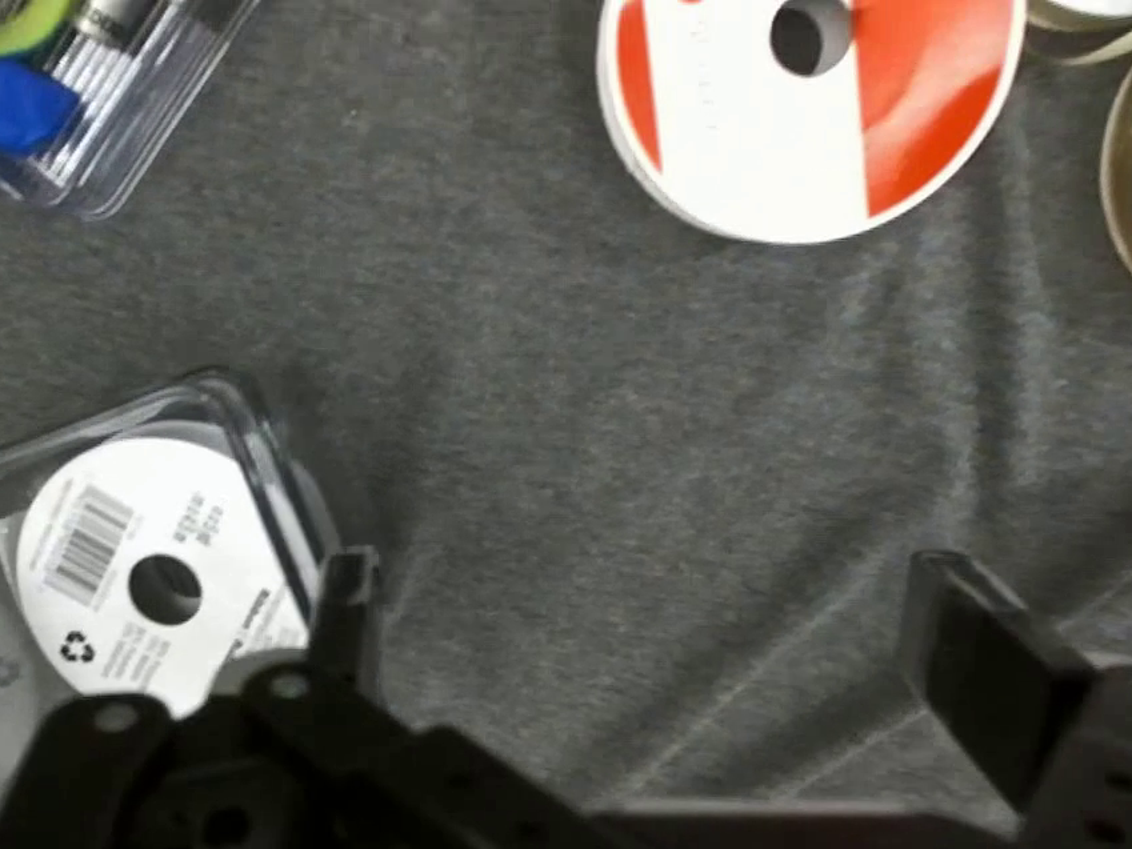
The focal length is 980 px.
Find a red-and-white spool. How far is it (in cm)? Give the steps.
Position in the image: (787, 157)
Opposite edges: (606, 121), (994, 121)
Size in pixels = 994 − 606 = 388 px
Physical size ≈ 9.7 cm
Distance = focal length × physical size / size in pixels = 980 × 9.7 / 388 = 24.5 cm
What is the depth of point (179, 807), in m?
0.110
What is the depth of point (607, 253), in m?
0.285
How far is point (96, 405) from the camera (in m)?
0.304
